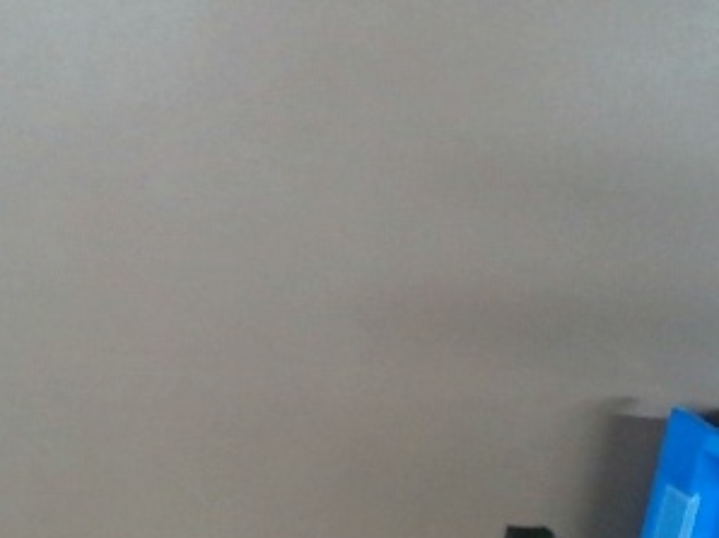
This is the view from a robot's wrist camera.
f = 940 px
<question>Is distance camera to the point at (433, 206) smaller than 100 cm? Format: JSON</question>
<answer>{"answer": true}</answer>
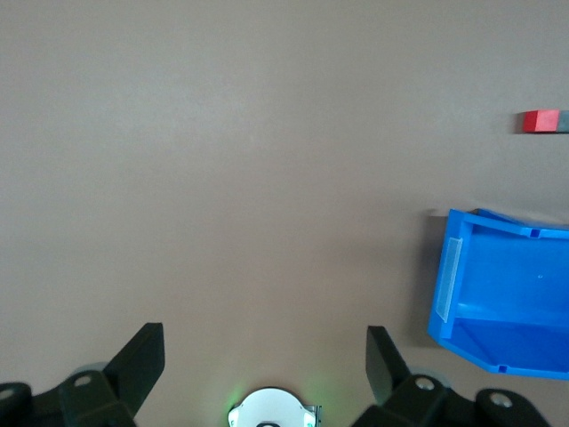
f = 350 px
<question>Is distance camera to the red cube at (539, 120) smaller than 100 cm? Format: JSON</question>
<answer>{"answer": true}</answer>
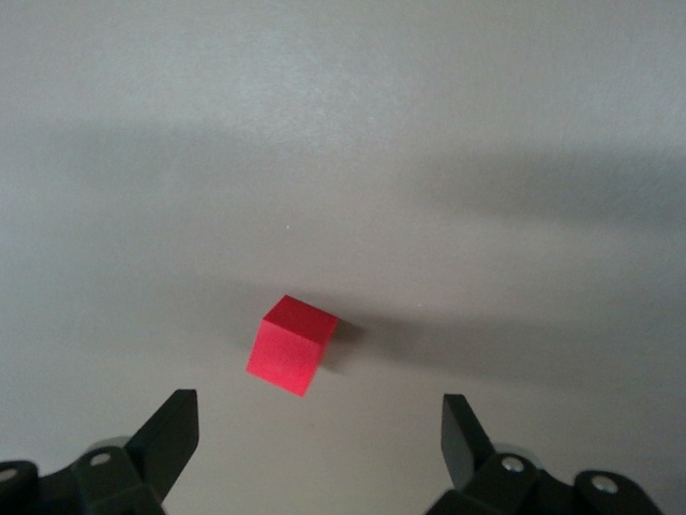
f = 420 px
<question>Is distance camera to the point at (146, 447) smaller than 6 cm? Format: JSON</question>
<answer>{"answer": false}</answer>
